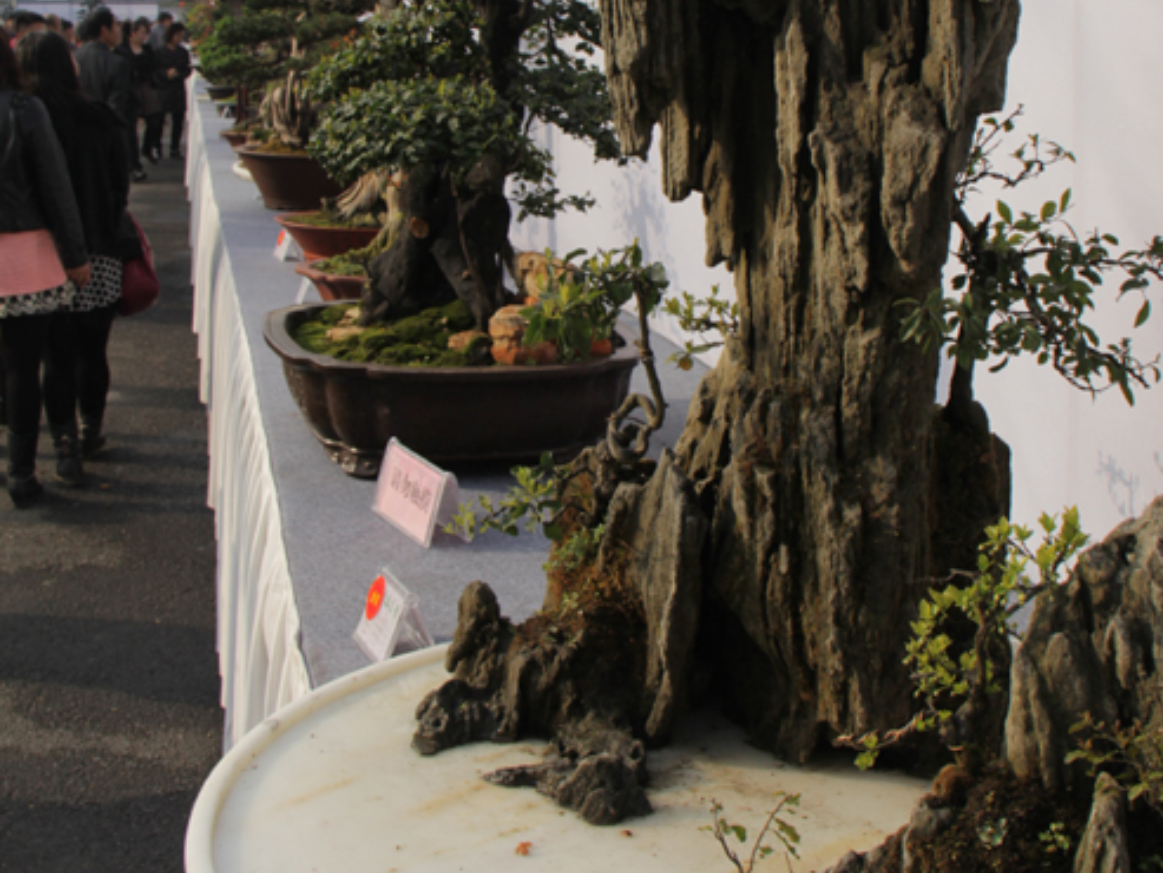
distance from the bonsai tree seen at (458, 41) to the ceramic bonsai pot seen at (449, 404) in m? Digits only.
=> 0.74
